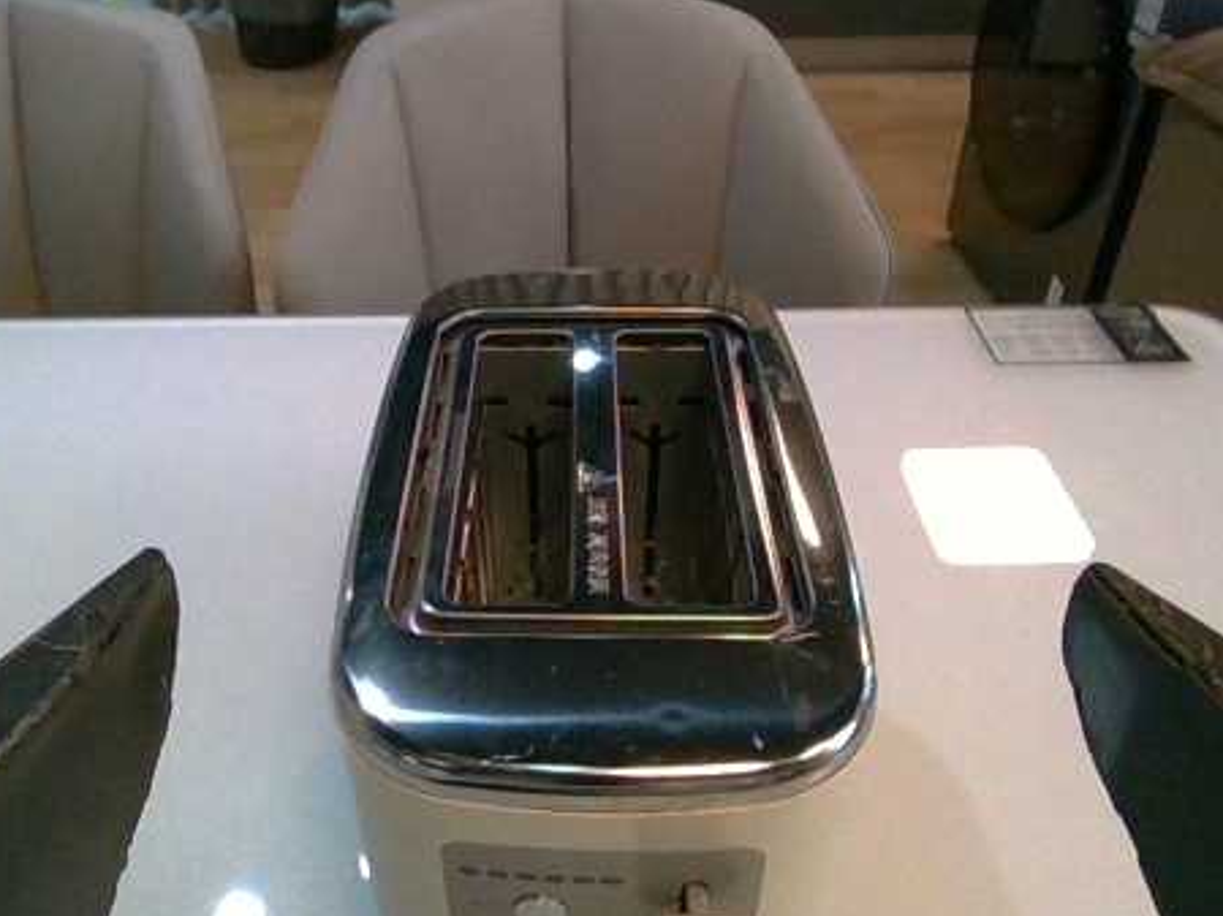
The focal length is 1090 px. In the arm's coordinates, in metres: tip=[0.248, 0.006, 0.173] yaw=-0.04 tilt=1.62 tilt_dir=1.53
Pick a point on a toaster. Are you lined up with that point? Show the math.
Toaster: at (599, 623)
Spot straight below the gripper: below the picture
Offset right in the picture ~ 0.006 m
Offset up in the picture ~ 0.147 m
Picture right, in the arm's axes = (cos(yaw), sin(yaw)) = (cos(-0.04), sin(-0.04)) = (0.999, -0.040)
Picture up, in the arm's axes = (-sin(yaw), cos(yaw)) = (0.040, 0.999)
Move = offset right * picture right + offset up * picture up = 0.006 * (0.999, -0.040) + 0.147 * (0.040, 0.999) = (0.012, 0.147) m
Target = tip + move = (0.248, 0.006) + (0.012, 0.147) = (0.260, 0.153) m
Distance to move = sqrt(0.012**2 + 0.147**2) = 0.147 m
Lined up (within 0.02 m)? 0.147 >= 0.02, so no
